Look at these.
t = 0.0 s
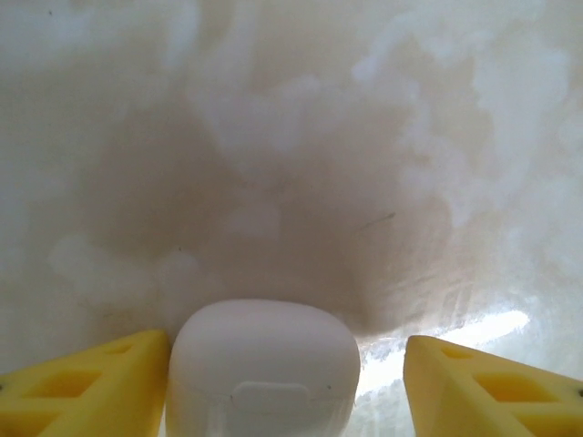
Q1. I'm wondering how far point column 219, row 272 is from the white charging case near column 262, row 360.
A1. 2.7 cm.

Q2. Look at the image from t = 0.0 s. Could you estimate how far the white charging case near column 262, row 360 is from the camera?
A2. 7.3 cm.

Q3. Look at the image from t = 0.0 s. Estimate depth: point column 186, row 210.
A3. 8.7 cm.

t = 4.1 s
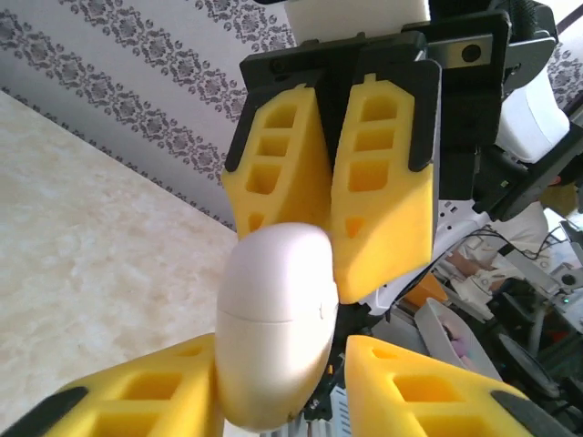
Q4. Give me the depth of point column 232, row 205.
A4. 10.8 cm.

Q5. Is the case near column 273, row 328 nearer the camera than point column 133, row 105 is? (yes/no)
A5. Yes.

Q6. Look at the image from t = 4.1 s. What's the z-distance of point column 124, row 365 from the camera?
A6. 7.3 cm.

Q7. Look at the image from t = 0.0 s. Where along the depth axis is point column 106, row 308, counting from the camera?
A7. 8.9 cm.

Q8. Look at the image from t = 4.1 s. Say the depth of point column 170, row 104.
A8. 70.4 cm.

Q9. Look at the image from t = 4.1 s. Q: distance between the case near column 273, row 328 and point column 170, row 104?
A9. 71.9 cm.

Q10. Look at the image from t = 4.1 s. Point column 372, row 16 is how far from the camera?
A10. 13.1 cm.

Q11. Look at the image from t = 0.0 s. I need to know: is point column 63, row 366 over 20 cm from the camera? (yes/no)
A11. No.

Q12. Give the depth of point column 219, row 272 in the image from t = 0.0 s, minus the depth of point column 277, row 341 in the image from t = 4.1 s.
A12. 2.1 cm.

